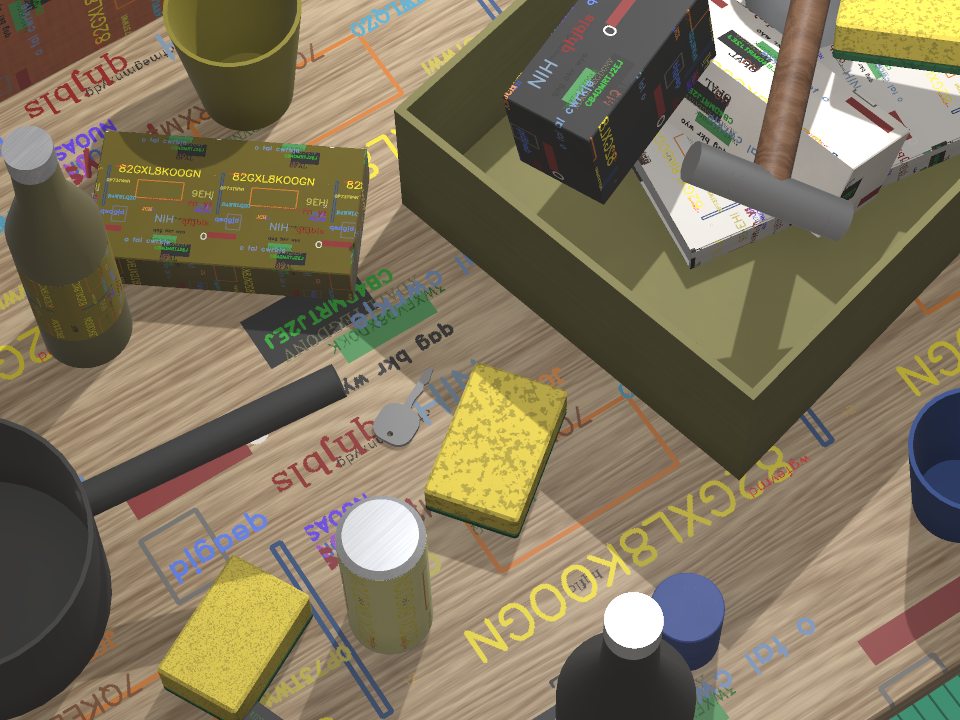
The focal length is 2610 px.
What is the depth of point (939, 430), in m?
1.636
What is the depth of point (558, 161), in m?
1.660
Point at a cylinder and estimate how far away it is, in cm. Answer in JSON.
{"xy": [691, 616], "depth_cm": 157.4}
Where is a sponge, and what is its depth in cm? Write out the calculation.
Location: (496, 450)
Edge pixels: (467, 522), (523, 377)
Apparent size = √((523 − 467)² + (522 − 377)²) = 155 px
Real size ≈ 10.0 cm
Depth = focal length × real size ÷ apparent size = 2610 × 10.0 ÷ 155 = 168.4 cm
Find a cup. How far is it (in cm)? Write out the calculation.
Location: (235, 40)
Edge pixels: (183, 65), (295, 65)
Apparent size = 295 − 183 = 112 px
Real size ≈ 7.6 cm
Depth = focal length × real size ÷ apparent size = 2610 × 7.6 ÷ 112 = 177.1 cm
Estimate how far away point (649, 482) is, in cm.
167.1
